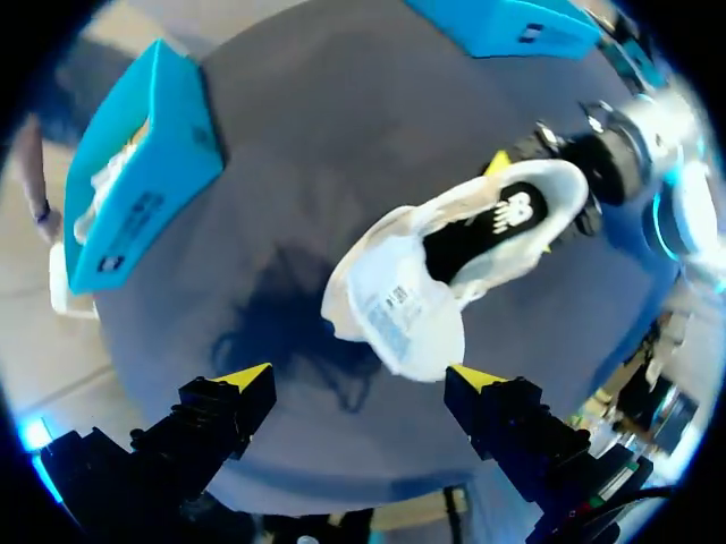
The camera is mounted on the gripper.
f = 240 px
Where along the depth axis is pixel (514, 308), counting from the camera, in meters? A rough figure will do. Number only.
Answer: 0.26
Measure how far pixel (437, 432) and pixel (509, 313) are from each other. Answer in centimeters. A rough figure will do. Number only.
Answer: 20
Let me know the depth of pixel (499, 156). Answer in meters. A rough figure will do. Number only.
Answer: 0.19
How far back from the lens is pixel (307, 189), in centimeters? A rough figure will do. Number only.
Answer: 26
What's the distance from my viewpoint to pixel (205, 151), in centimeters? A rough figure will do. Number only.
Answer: 23
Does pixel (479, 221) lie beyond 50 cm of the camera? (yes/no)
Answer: no
